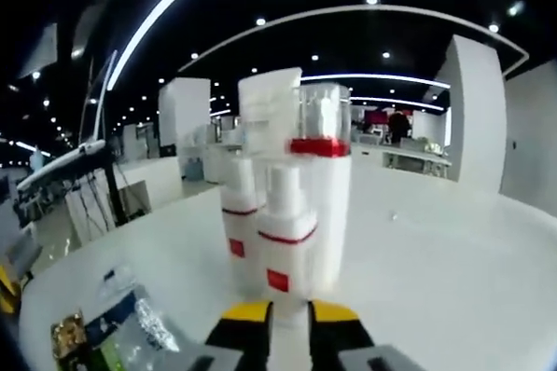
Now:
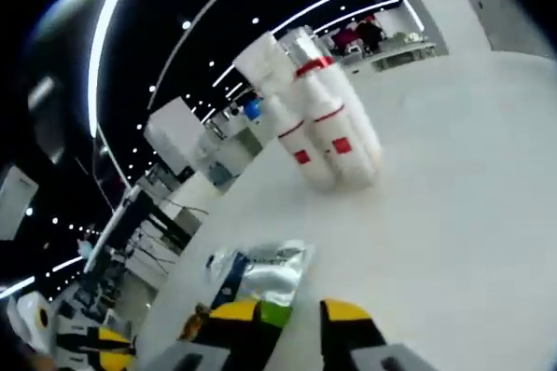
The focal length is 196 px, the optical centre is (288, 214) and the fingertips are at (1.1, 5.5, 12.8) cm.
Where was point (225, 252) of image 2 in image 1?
[126, 277]
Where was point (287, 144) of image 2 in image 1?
[227, 224]
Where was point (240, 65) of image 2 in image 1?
[242, 92]
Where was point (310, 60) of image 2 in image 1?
[319, 136]
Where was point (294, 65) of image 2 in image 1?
[297, 128]
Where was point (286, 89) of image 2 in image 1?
[273, 153]
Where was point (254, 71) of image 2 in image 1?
[251, 107]
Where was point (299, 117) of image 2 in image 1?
[260, 200]
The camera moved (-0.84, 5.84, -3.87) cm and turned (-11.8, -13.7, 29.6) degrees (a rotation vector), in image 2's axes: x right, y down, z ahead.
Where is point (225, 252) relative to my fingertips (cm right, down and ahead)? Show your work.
In image 1: (126, 277)
Lens distortion: too large to triangulate
Depth by eye ≈ 25.8 cm
Right of the camera ≈ -8.7 cm
Down from the camera ≈ 5.2 cm
From the fingertips = (right, down, depth) - fingertips = (-8.7, 5.2, 25.8) - (1.1, 5.5, 12.8) = (-9.8, -0.3, 13.0) cm
Is that point where the fingertips would close? no
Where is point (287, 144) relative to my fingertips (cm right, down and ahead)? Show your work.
In image 1: (227, 224)
Lens distortion: small
Corrected for the turn = (227, 224) rotated by (11.8, 13.7, -29.6) degrees = (276, 202)
Parallax in y = 202 - 144 = 58 px
Pixels from centre = 202 - 214 = -12 px
Depth = (focal length × move down - pixels from centre × move ahead) / parallax = (196 × 5.84 - (-12) × (-3.87)) / 58 = (1144.64 - 46.44) / 58 = 1098.2 / 58 = 18.9 cm
Right of the camera ≈ 0.0 cm
Down from the camera ≈ -7.0 cm
From the fingertips = (right, down, depth) - fingertips = (0.0, -7.0, 18.9) - (1.1, 5.5, 12.8) = (-1.1, -12.5, 6.1) cm
Is that point where the fingertips would close? no
